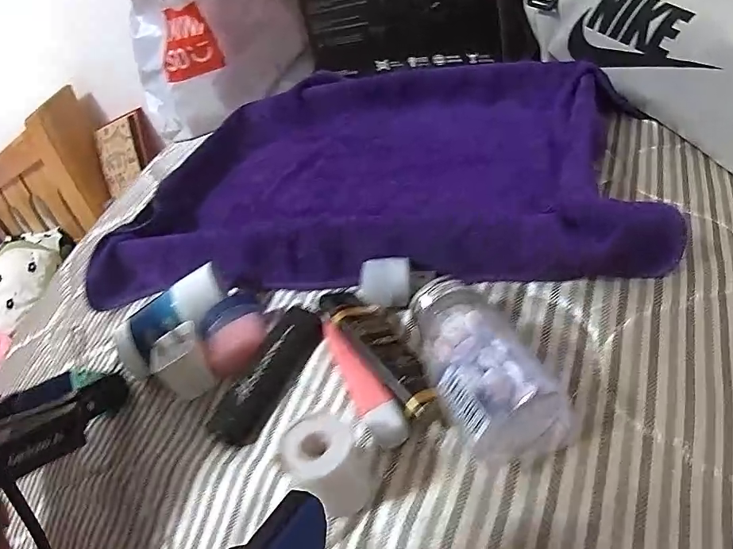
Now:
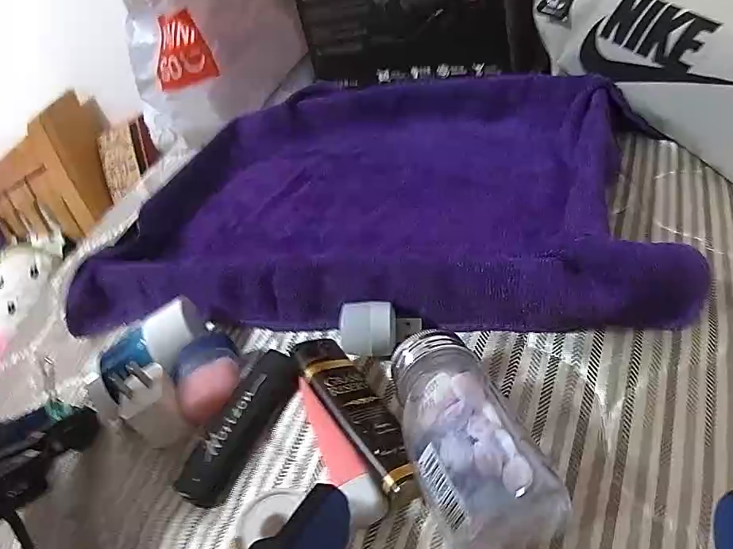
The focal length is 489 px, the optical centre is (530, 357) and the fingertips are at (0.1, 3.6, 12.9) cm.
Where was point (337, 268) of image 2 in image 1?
[357, 231]
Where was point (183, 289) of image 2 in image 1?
[209, 256]
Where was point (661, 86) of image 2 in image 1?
[643, 70]
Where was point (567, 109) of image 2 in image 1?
[557, 92]
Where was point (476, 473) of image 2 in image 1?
[487, 398]
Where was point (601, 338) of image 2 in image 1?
[593, 286]
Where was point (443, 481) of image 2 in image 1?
[462, 396]
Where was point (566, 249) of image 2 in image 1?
[563, 210]
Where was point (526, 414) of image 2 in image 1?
[530, 348]
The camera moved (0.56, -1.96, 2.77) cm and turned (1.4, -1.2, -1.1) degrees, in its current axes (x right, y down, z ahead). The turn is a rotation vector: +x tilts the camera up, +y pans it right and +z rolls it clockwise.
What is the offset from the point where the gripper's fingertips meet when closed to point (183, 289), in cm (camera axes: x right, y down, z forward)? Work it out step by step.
In image 1: (209, 256)
Lens distortion: too large to triangulate
Depth ~ 21.8 cm
Right of the camera ~ -19.2 cm
Down from the camera ~ -3.7 cm
Offset = (right, down, depth) - fingertips = (-19.2, -3.7, 21.8) - (0.1, 3.6, 12.9) = (-19.3, -7.3, 8.9) cm
Between the fingers? no
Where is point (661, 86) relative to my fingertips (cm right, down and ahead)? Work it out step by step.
In image 1: (643, 70)
Lens distortion: too large to triangulate
Depth ~ 25.7 cm
Right of the camera ~ 8.0 cm
Down from the camera ~ -16.5 cm
Offset = (right, down, depth) - fingertips = (8.0, -16.5, 25.7) - (0.1, 3.6, 12.9) = (7.9, -20.1, 12.8) cm
Between the fingers? no
